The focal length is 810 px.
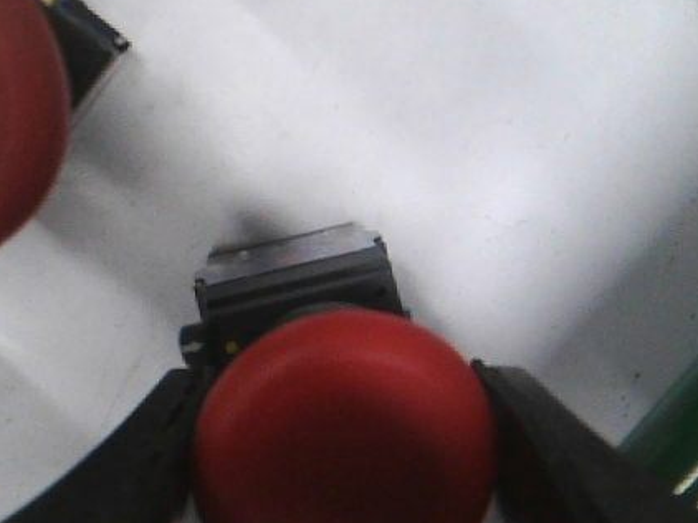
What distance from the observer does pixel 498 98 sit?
0.172 meters

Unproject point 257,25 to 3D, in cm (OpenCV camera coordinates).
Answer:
(-1.8, -4.7, 15.9)

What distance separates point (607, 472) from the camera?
0.290ft

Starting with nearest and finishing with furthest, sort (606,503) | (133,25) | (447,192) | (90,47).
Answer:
(606,503), (90,47), (133,25), (447,192)

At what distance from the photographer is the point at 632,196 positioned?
184 millimetres

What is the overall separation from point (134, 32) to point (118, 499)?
10.1 centimetres

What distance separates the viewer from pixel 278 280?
0.141m

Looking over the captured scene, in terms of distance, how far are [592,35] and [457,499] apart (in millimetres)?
112

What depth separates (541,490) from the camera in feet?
0.306

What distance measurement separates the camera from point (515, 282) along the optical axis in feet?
0.599

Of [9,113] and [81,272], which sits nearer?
[9,113]

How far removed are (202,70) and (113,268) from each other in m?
0.044

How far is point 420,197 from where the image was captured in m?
0.174

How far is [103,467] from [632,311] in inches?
5.40

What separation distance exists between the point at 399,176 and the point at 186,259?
48 mm

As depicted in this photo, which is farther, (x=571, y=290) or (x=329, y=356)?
(x=571, y=290)

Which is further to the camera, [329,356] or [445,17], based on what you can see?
[445,17]

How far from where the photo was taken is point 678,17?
17.7cm

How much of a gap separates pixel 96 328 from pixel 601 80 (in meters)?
0.119

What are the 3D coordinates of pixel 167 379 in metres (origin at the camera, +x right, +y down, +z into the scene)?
(-0.026, 0.017, 0.115)

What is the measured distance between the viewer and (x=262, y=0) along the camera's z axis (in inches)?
6.22

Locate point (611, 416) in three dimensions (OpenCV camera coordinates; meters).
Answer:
(0.062, 0.036, 0.194)

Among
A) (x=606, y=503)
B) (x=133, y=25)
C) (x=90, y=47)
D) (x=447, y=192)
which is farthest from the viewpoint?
(x=447, y=192)
